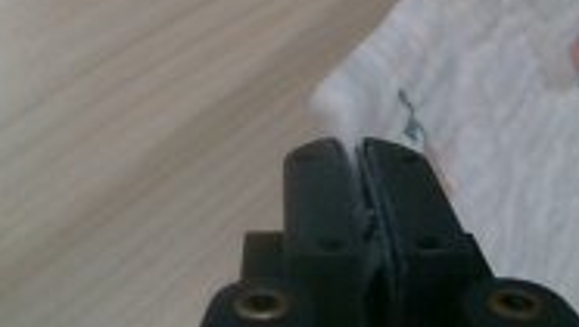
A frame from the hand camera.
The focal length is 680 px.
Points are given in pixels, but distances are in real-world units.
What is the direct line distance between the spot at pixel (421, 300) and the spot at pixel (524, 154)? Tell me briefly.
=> approx 147 mm
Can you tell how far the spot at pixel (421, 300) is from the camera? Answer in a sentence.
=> It's roughly 76 mm from the lens.
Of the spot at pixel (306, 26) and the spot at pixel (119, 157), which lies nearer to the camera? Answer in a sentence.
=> It's the spot at pixel (119, 157).
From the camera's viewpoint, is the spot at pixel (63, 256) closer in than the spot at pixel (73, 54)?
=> Yep.
